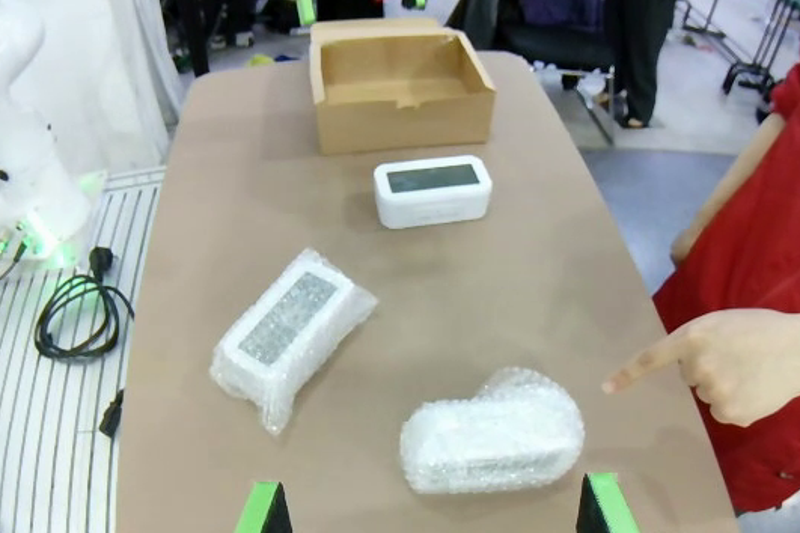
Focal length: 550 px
Q: How long is the bare white clock located at x=433, y=190 please, in centimetres? Answer in a sentence.
A: In real life, the bare white clock located at x=433, y=190 is about 14 cm long.
Q: Depth check: which is nearer the camera, the open cardboard box located at x=398, y=83 or the bare white clock located at x=433, y=190? Answer in a sentence.
A: Of the bare white clock located at x=433, y=190 and the open cardboard box located at x=398, y=83, the one nearer the lens is the bare white clock.
